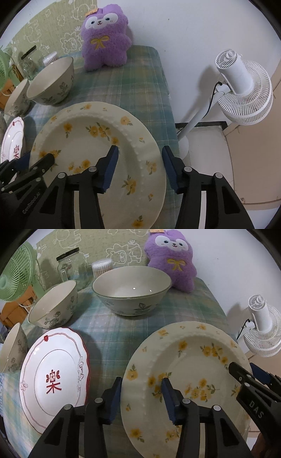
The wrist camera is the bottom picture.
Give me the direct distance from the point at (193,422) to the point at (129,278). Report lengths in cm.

22.9 cm

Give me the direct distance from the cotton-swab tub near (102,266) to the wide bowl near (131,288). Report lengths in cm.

11.8 cm

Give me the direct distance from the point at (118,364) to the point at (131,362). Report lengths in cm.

4.0 cm

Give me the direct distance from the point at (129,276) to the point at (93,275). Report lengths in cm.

22.0 cm

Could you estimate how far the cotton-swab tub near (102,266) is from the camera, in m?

0.191 m

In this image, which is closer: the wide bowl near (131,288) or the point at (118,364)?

The point at (118,364)

